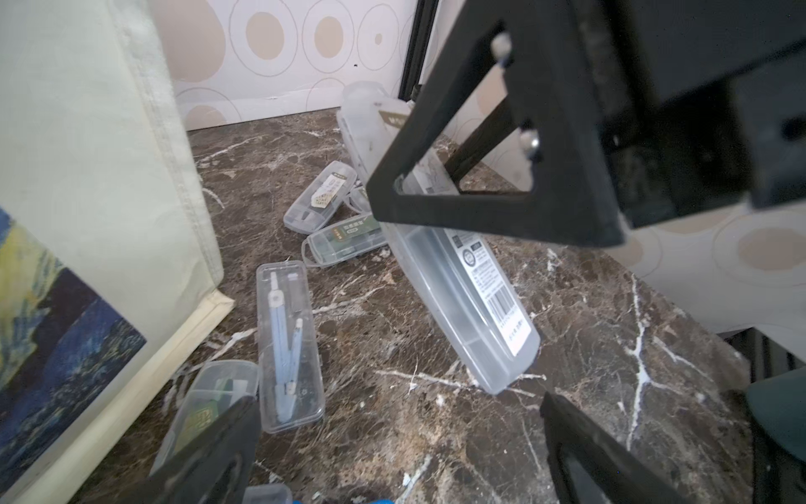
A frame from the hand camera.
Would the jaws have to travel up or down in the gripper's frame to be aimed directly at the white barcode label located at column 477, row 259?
up
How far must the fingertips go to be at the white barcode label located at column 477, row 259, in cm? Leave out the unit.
6.0
